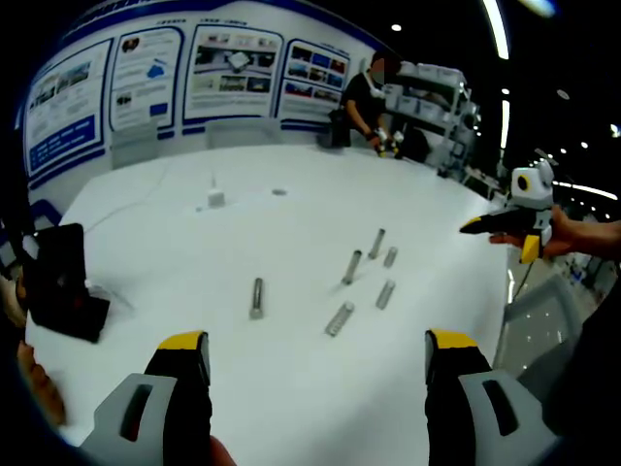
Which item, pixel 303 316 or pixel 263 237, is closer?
pixel 303 316

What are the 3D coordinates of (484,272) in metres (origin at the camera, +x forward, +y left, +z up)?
(0.386, -0.433, -0.087)

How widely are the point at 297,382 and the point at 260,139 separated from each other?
43.08 inches

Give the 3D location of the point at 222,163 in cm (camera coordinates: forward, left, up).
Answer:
(66.9, 33.4, 27.2)

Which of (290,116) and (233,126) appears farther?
(290,116)

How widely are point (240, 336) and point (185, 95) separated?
205.2cm

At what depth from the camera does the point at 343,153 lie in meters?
1.122

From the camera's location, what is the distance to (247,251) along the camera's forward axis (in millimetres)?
322

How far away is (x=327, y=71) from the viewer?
1.927 m

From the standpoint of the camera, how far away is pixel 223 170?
0.609m

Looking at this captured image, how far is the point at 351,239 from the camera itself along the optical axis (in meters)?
0.402

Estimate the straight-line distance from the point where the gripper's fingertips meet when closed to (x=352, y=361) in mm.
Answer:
125

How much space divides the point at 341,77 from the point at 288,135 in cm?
110.1

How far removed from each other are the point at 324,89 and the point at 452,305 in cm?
266.0

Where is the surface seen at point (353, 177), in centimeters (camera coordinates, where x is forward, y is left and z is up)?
(75.5, -15.2, 23.2)

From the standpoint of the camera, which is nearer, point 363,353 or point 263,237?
point 363,353

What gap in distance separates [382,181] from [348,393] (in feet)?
2.569

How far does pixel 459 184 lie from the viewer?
1302 mm

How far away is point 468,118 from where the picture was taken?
6.911ft

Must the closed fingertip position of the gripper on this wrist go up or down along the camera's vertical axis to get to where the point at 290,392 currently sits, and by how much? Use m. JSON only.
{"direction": "down", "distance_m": 0.096}

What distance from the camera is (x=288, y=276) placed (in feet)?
0.970

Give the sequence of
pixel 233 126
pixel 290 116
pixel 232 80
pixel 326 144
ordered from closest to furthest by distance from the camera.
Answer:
1. pixel 233 126
2. pixel 326 144
3. pixel 232 80
4. pixel 290 116

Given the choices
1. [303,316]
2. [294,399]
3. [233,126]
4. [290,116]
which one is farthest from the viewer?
[290,116]

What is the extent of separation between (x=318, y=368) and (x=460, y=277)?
0.356 meters

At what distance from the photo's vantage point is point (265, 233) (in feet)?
1.216

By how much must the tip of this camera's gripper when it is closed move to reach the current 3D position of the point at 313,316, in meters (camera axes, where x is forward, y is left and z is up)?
(0.131, 0.004, -0.040)

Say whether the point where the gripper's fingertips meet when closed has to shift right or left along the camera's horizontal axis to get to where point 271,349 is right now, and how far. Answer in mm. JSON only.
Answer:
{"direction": "left", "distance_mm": 51}
